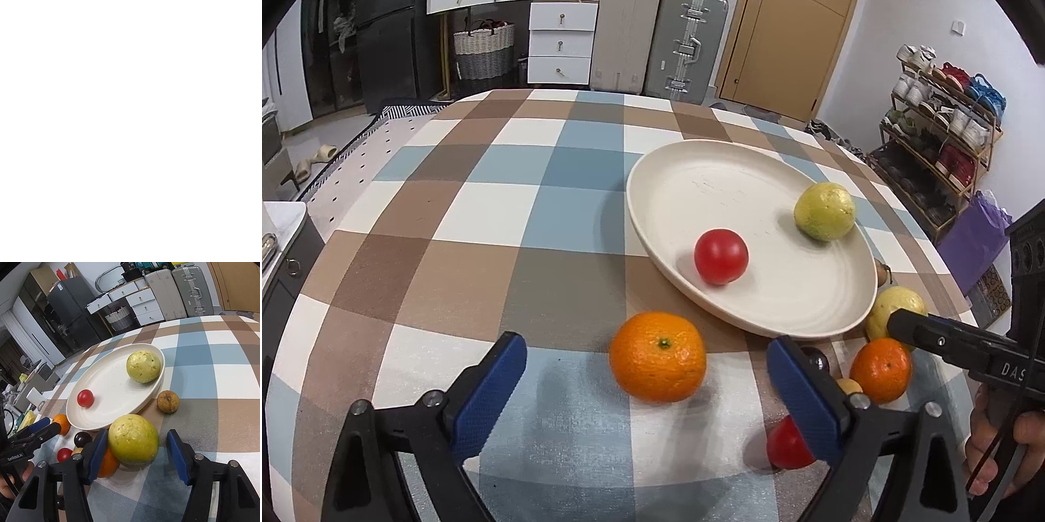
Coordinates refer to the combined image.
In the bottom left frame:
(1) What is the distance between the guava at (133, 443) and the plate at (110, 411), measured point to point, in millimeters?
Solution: around 91 mm
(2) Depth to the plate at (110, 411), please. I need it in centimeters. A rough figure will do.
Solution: around 17 cm
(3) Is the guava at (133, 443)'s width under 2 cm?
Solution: no
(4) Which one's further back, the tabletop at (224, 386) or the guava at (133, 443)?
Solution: the tabletop
